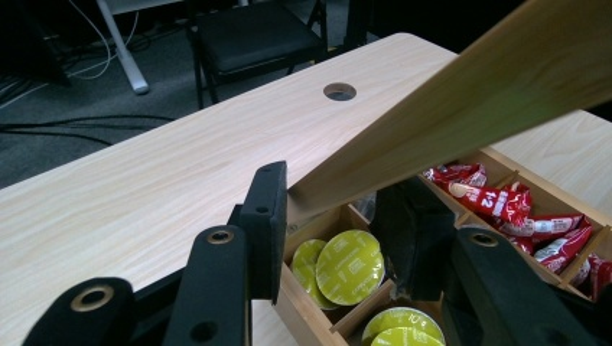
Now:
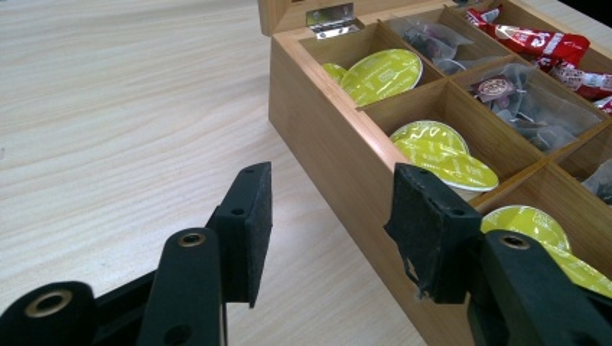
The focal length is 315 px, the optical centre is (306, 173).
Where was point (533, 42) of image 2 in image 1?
[482, 202]
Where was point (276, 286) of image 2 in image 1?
out of view
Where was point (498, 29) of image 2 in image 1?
[451, 187]
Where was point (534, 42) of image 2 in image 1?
[484, 202]
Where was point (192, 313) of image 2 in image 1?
on the gripper
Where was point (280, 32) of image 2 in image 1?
hidden
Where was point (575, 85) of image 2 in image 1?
[528, 233]
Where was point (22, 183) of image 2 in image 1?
out of view
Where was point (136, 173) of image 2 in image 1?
out of view
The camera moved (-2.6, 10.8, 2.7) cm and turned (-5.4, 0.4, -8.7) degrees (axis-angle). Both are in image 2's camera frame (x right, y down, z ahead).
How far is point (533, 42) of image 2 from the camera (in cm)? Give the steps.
Same point in image 1: (482, 202)
Lens distortion: small
Corrected for the turn = (482, 202) rotated by (5.4, -0.4, 8.7) degrees = (474, 198)
Parallax in y = 198 - 42 = 156 px
Pixels from centre = 198 - 173 = 25 px
Depth = (focal length * move down - pixels from centre * move ahead) / parallax = (315 * 10.8 - 25 * 2.7) / 156 = (3402 - 67.5) / 156 = 3334.5 / 156 = 21.4 cm
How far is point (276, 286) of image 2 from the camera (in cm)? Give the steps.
Same point in image 1: out of view, so can't triangulate
Depth by eye ~ 17.7 cm
